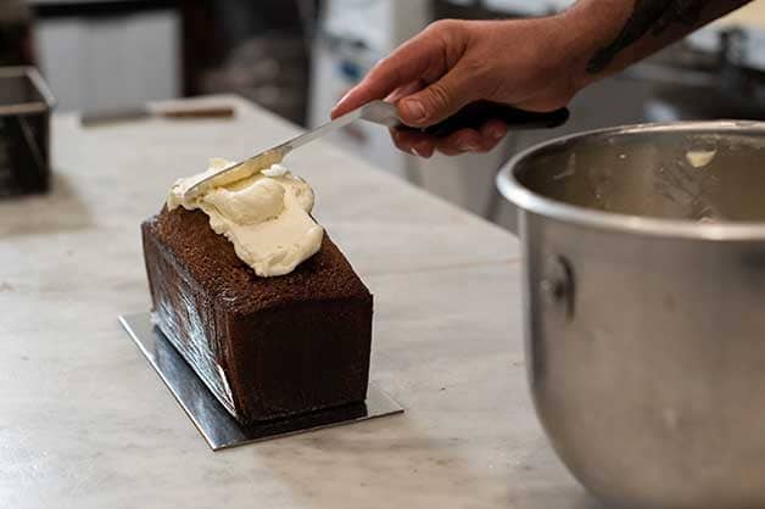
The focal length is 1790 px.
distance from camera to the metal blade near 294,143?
124.1 centimetres
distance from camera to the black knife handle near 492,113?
137.6 centimetres
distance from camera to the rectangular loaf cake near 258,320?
116.1 centimetres
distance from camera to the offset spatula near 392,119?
131.4 centimetres
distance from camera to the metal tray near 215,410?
120.0 centimetres
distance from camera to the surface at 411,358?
127.7 centimetres
